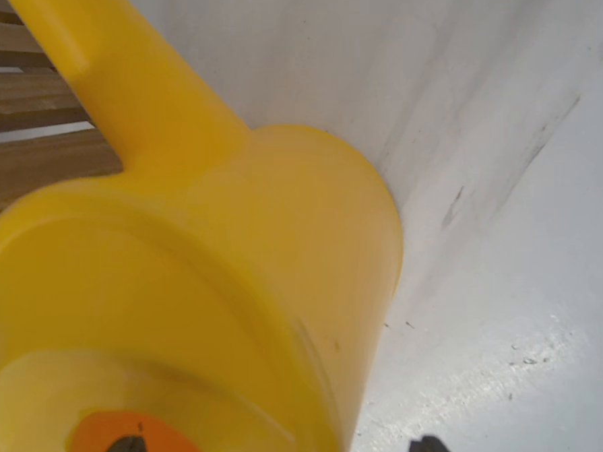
What distance separates pixel column 21, row 420 from the camera? -> 93 mm
how far is pixel column 21, row 420 from pixel column 595, row 399 in real life -> 193 mm
the camera and pixel column 595, row 399 more than 80 mm apart? -> Yes
Estimate depth: pixel column 79, row 357. -> 83 mm
farther from camera: pixel column 515, row 248 or pixel column 178, row 429? -> Pixel column 515, row 248
At what distance from the camera does pixel column 385, row 400 appear? -> 210 mm
Camera-to-pixel column 38, row 360 range? -> 86 mm
how far away is pixel column 178, row 429 from pixel column 385, row 400 -> 145 mm
